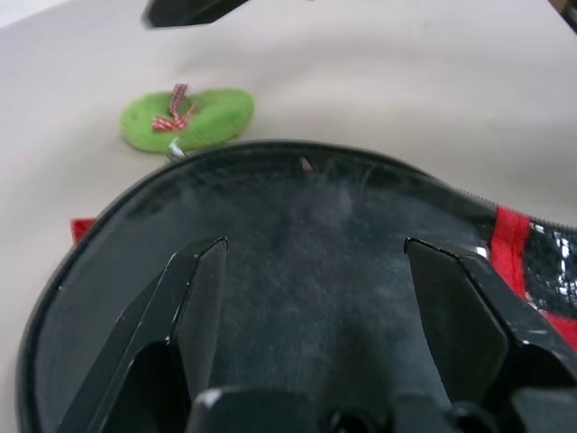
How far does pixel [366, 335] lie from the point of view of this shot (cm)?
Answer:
11.9 cm
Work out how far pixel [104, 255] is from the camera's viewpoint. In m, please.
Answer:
0.148 m
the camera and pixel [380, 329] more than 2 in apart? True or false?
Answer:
True
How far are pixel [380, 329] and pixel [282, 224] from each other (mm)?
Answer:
64 mm
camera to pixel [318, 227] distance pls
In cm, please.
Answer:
15.8 cm
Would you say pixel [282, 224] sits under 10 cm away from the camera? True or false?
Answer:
False
